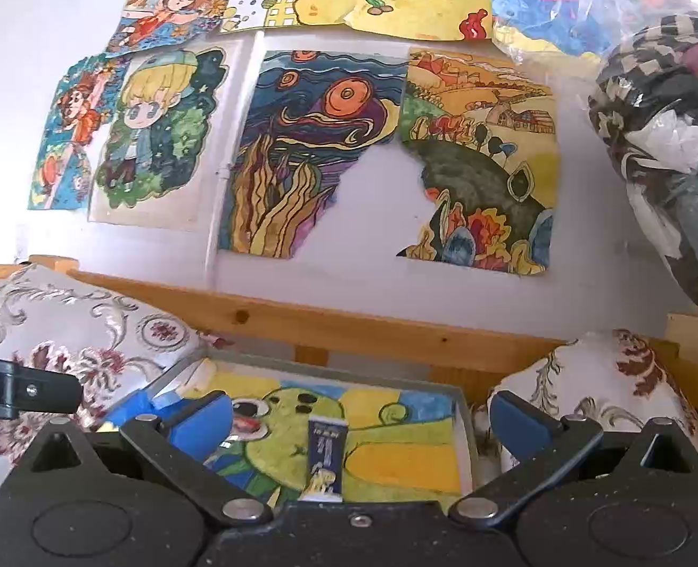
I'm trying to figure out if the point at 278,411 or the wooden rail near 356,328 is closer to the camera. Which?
point at 278,411

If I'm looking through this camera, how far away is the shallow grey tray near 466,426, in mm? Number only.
398

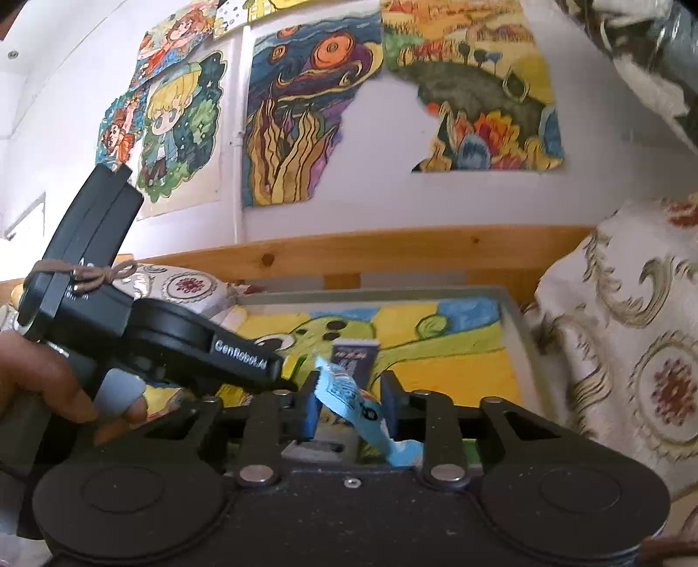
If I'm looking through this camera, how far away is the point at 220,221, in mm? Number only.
545

